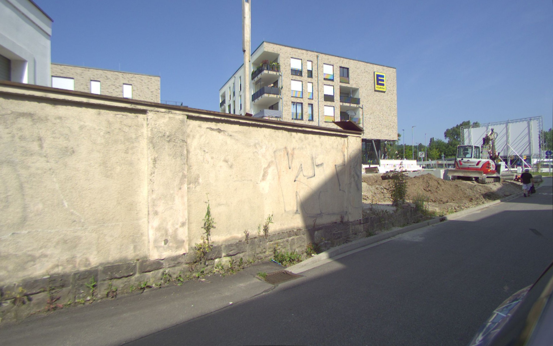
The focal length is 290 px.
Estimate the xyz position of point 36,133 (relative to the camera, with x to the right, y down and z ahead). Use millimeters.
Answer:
(-2652, -395, 3210)

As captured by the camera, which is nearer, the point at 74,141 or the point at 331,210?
the point at 74,141

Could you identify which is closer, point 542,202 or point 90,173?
point 90,173

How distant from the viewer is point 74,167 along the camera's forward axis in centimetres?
344

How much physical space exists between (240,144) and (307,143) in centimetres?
166

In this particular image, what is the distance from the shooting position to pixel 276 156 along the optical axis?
5.45m

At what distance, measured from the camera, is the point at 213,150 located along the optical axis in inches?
181

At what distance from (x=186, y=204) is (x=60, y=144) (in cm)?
170

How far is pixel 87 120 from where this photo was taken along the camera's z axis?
11.6 feet

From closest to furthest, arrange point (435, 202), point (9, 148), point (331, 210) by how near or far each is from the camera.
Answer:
point (9, 148)
point (331, 210)
point (435, 202)

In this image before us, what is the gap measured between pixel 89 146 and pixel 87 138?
94 millimetres

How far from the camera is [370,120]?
46.5m

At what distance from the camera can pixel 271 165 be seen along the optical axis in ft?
17.5

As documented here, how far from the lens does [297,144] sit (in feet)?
19.0

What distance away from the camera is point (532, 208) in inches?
466

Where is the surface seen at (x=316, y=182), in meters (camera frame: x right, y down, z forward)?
(0.95, 0.26, 6.17)

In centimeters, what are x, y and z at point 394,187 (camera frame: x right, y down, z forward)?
(386, 56, 909)

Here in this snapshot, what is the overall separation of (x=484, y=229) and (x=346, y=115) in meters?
42.8

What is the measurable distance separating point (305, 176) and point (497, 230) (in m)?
5.81

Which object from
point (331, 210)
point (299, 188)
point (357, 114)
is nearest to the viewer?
point (299, 188)

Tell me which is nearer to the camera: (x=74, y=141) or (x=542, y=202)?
(x=74, y=141)

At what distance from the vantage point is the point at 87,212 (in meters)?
3.49

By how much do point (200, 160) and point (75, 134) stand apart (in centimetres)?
164
